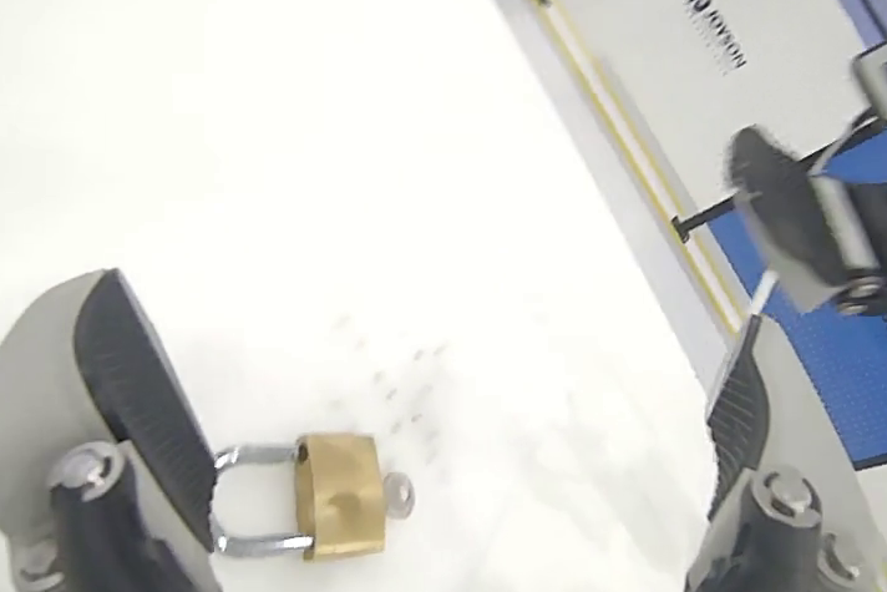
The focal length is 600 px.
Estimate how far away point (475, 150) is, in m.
0.427
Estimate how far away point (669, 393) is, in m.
0.535
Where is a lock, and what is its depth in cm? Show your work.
Pixel: (339, 494)
Opposite edges: (309, 434), (315, 560)
Size in the image = √((315 − 309)² + (560 − 434)²) = 126 px
Actual size ≈ 4.4 cm
Distance = focal length × actual size / size in the image = 600 × 4.4 / 126 = 21.0 cm
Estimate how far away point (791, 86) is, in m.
2.635
